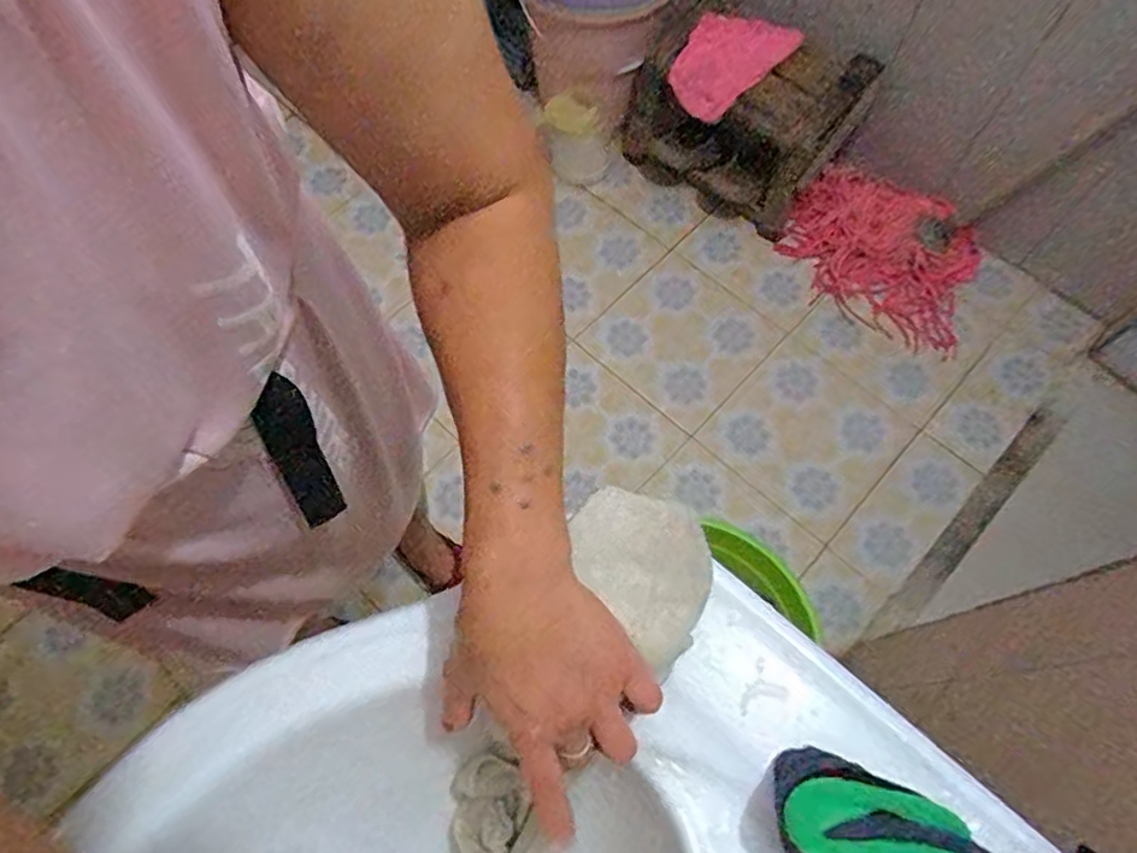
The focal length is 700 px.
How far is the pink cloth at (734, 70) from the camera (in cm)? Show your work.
Edge pixels: (693, 118), (793, 28)
Actual size ≈ 25.1 cm
Apparent size = √((793 − 693)² + (118 − 28)²) = 135 px
Distance = focal length × actual size / apparent size = 700 × 25.1 / 135 = 130.1 cm
